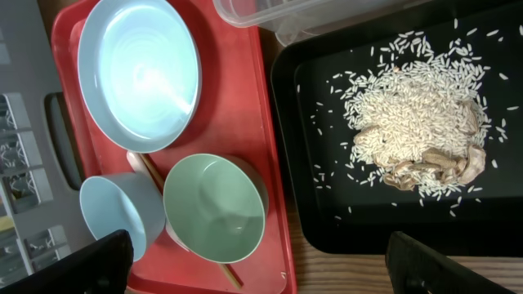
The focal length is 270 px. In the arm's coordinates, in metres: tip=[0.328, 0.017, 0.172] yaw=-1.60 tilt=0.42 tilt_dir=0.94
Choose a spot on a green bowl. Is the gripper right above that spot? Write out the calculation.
Green bowl: at (215, 191)
Where the gripper would land: (324, 149)
Gap right in the picture ≈ -0.124 m
Gap up in the picture ≈ -0.062 m
Picture right, in the arm's axes = (cos(yaw), sin(yaw)) = (cos(-1.60), sin(-1.60)) = (-0.029, -1.000)
Picture up, in the arm's axes = (-sin(yaw), cos(yaw)) = (1.000, -0.029)
Move = gap right × picture right + gap up × picture up = -0.124 × (-0.029, -1.000) + (-0.062) × (1.000, -0.029) = (-0.058, 0.126) m
Goal = tip + move = (0.328, 0.017) + (-0.058, 0.126) = (0.270, 0.143) m
Distance to move = √((-0.058)² + 0.126²) = 0.139 m
Lined up (within 0.02 m)? 0.139 ≥ 0.02, so no
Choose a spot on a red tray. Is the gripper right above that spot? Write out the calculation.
Red tray: at (230, 129)
Where the gripper would land: (324, 149)
Gap right in the picture ≈ -0.103 m
Gap up in the picture ≈ 0.014 m
Picture right, in the arm's axes = (cos(yaw), sin(yaw)) = (cos(-1.60), sin(-1.60)) = (-0.029, -1.000)
Picture up, in the arm's axes = (-sin(yaw), cos(yaw)) = (1.000, -0.029)
Move = gap right × picture right + gap up × picture up = -0.103 × (-0.029, -1.000) + 0.014 × (1.000, -0.029) = (0.017, 0.103) m
Goal = tip + move = (0.328, 0.017) + (0.017, 0.103) = (0.345, 0.120) m
Distance to move = √(0.017² + 0.103²) = 0.104 m
Lined up (within 0.02 m)? 0.104 ≥ 0.02, so no
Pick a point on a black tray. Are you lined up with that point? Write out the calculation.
Black tray: at (478, 233)
Where the gripper would land: (324, 149)
Gap right in the picture ≈ 0.130 m
Gap up in the picture ≈ -0.058 m
Picture right, in the arm's axes = (cos(yaw), sin(yaw)) = (cos(-1.60), sin(-1.60)) = (-0.029, -1.000)
Picture up, in the arm's axes = (-sin(yaw), cos(yaw)) = (1.000, -0.029)
Move = gap right × picture right + gap up × picture up = 0.130 × (-0.029, -1.000) + (-0.058) × (1.000, -0.029) = (-0.062, -0.128) m
Goal = tip + move = (0.328, 0.017) + (-0.062, -0.128) = (0.266, -0.111) m
Distance to move = √((-0.062)² + (-0.128)²) = 0.142 m
Lined up (within 0.02 m)? 0.142 ≥ 0.02, so no
